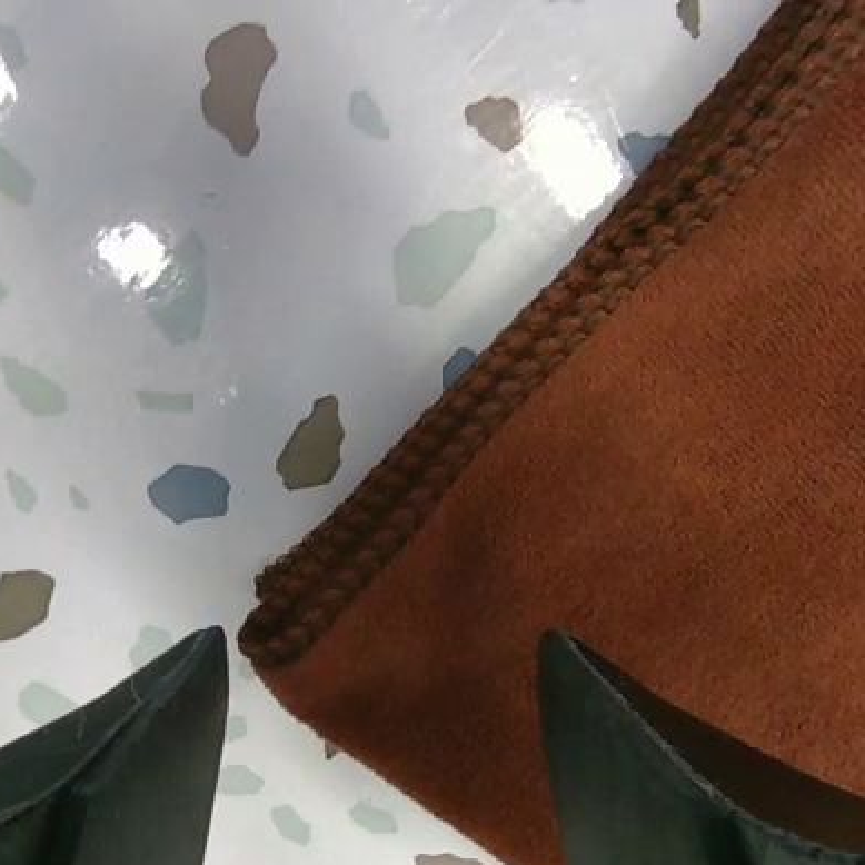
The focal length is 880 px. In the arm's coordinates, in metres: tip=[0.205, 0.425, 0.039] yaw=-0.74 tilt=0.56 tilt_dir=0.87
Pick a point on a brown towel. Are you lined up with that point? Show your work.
Brown towel: at (763, 454)
Spot straight below the gripper: (383, 618)
Gap right in the picture ~ 0.067 m
Gap up in the picture ~ 0.032 m
Picture right, in the arm's axes = (cos(yaw), sin(yaw)) = (cos(-0.74), sin(-0.74)) = (0.738, -0.674)
Picture up, in the arm's axes = (-sin(yaw), cos(yaw)) = (0.674, 0.738)
Move = gap right * picture right + gap up * picture up = 0.067 * (0.738, -0.674) + 0.032 * (0.674, 0.738) = (0.071, -0.022) m
New position = tip + move = (0.205, 0.425) + (0.071, -0.022) = (0.276, 0.403) m
Distance to move = sqrt(0.071**2 + (-0.022)**2) = 0.074 m
Lined up (within 0.02 m)? 0.074 >= 0.02, so no
